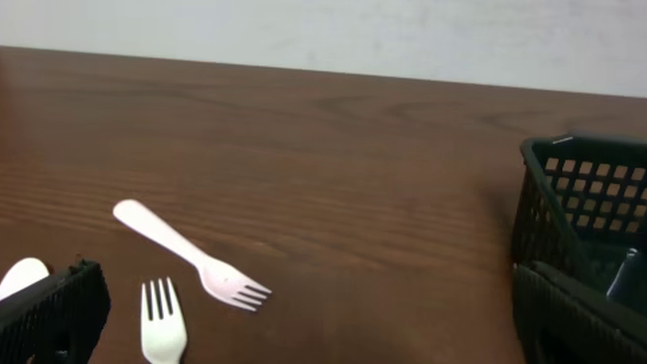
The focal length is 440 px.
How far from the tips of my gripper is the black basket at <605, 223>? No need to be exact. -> approx. 33 cm
